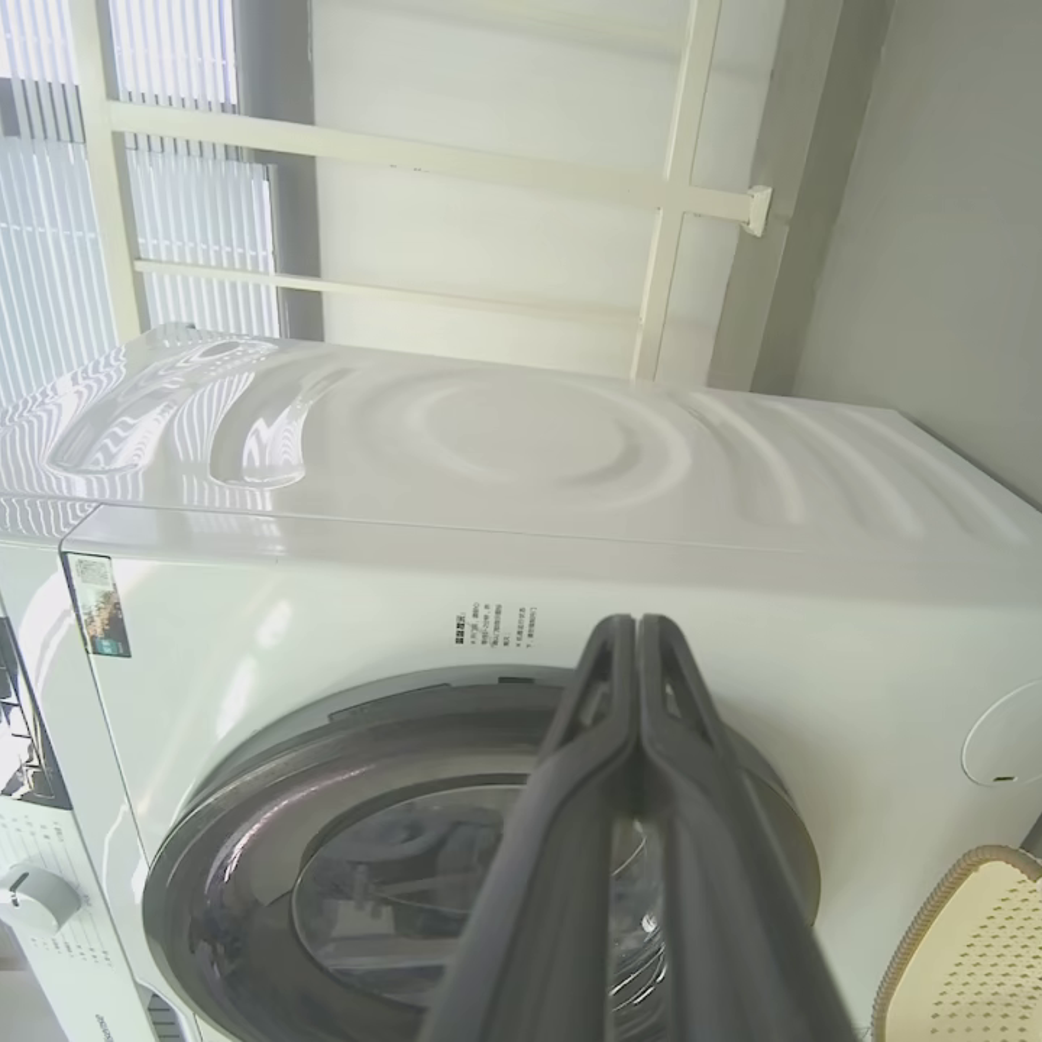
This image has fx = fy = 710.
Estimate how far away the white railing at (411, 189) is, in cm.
97.9
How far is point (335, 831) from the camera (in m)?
0.44
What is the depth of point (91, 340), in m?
1.12
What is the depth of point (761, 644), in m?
0.41
